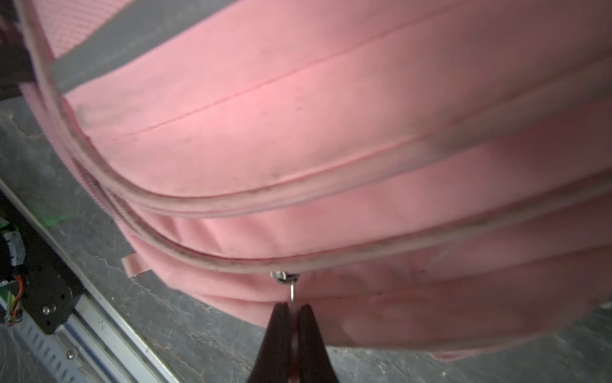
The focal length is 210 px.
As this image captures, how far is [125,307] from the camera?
0.739 feet

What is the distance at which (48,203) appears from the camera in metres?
0.239

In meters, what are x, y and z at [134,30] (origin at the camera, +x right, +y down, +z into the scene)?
(-0.048, -0.046, 0.065)

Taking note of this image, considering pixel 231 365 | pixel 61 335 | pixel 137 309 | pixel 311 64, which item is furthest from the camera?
pixel 61 335

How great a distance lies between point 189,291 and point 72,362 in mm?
278

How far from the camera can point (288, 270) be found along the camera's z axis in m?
0.095

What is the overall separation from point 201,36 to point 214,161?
3.4cm

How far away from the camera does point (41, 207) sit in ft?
0.795

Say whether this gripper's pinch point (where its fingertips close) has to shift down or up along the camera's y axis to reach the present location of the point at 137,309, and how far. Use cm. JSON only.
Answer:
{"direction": "down", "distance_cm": 6.3}

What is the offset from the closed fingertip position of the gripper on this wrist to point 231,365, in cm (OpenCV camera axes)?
(-5.6, 10.1, 10.6)

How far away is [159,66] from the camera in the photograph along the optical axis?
0.067m

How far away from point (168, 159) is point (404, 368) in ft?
0.688

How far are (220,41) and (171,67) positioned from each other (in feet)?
0.058

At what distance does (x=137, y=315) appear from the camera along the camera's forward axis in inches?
8.74

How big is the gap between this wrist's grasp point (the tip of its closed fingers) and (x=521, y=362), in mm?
178

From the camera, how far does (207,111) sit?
6.7 cm

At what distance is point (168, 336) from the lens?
0.215m

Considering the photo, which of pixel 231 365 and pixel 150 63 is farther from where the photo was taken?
pixel 231 365

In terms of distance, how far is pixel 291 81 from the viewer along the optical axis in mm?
61

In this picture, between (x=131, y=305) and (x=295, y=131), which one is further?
(x=131, y=305)

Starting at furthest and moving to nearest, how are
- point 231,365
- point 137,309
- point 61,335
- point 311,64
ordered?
1. point 61,335
2. point 137,309
3. point 231,365
4. point 311,64

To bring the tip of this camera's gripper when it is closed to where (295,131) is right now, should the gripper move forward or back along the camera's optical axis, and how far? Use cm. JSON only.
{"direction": "back", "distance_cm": 3.0}

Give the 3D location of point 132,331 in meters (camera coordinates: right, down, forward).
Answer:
(-0.169, 0.138, 0.226)

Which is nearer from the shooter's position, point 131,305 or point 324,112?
point 324,112

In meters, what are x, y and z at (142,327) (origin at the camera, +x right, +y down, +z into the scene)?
(-0.156, 0.131, 0.222)
